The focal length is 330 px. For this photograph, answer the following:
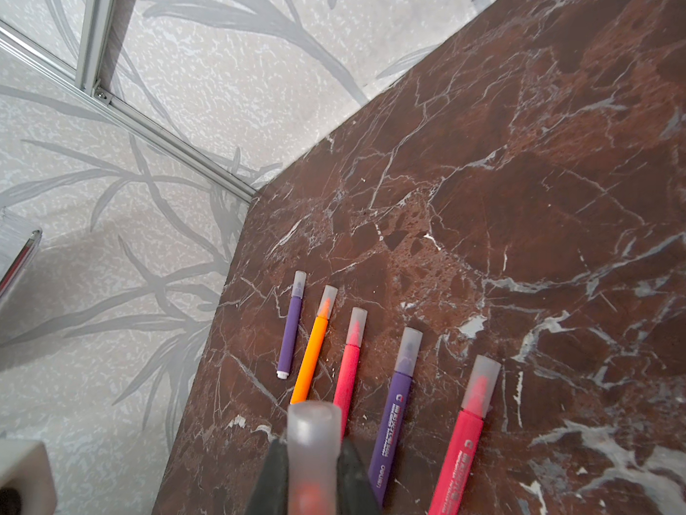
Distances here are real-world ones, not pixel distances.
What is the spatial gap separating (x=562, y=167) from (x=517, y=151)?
0.043 m

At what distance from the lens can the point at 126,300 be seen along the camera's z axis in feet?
1.998

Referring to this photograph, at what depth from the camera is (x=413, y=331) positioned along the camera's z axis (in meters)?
0.285

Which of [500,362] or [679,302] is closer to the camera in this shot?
[679,302]

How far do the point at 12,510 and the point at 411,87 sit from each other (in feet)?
1.676

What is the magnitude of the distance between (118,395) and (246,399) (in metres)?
0.315

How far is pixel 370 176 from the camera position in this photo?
0.447 metres

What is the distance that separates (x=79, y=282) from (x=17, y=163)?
0.223m

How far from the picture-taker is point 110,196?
62.6 cm

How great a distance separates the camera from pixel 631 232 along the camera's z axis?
0.218m

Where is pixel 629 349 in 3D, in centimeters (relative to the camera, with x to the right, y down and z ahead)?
(15.4, 4.7, 19.5)

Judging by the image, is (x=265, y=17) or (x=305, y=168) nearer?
(x=265, y=17)

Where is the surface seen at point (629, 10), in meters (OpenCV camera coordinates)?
(0.218, -0.177, 0.283)

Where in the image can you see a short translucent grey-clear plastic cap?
(313, 428)

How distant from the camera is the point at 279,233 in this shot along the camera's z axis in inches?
23.20

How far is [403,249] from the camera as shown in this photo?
0.349 metres

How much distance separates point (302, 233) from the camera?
0.522m

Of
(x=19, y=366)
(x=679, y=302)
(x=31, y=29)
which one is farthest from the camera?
(x=31, y=29)
